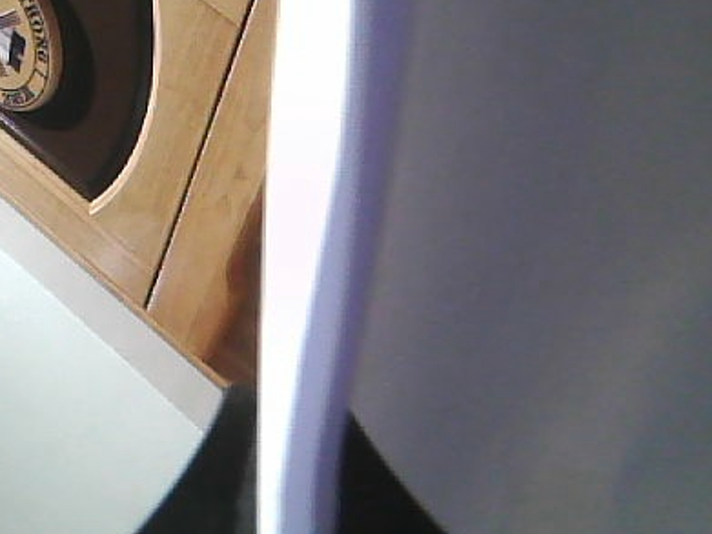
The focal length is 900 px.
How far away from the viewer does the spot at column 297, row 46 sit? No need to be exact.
The camera is 94 mm from the spot at column 297, row 46.
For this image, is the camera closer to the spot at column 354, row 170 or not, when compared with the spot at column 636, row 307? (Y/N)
Y
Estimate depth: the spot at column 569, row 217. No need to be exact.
Roughly 316 mm.
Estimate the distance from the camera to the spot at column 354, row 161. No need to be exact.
Somewhere near 85 mm.
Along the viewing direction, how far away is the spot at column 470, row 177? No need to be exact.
Around 300 mm.
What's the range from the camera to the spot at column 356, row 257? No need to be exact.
I'd estimate 89 mm.
